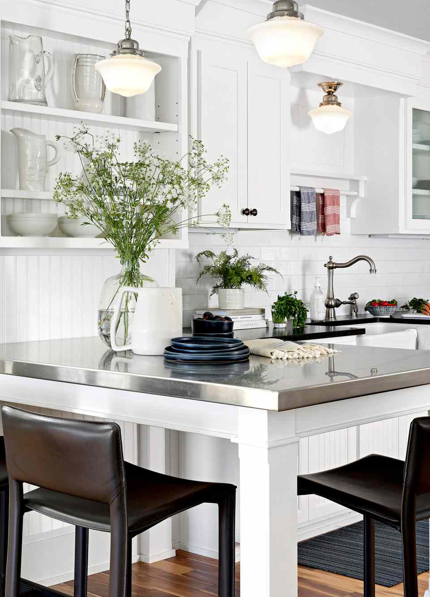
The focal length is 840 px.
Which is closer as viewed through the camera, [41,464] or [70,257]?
[41,464]

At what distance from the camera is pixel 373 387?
2208 millimetres

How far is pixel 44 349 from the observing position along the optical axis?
3.01m

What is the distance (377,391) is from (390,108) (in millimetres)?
3525

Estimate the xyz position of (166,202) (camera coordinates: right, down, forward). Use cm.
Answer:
(-17, -33, 290)

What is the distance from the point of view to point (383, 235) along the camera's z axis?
18.6 feet

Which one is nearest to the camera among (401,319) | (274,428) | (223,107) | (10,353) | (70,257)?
(274,428)

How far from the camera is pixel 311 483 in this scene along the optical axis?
2445 millimetres

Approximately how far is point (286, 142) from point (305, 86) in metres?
0.75

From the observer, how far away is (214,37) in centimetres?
422

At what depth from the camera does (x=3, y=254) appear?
10.8 ft

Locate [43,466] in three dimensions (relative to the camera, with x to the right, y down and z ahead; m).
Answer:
(-0.44, 0.43, 2.14)

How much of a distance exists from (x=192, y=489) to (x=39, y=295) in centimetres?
136

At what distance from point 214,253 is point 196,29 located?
118 centimetres

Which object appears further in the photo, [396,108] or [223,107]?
[396,108]

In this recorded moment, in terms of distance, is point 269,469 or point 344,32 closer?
point 269,469

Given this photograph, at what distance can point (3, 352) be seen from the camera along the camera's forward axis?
2913 mm

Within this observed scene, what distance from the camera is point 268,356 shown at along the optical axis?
2.67m

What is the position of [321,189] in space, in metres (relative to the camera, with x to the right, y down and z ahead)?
(0.66, -0.68, 5.23)

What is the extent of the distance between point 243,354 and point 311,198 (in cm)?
261

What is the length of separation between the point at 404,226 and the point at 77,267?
259 cm

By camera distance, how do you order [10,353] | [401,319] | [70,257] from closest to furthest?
[10,353]
[70,257]
[401,319]

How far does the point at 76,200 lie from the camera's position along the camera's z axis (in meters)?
3.24
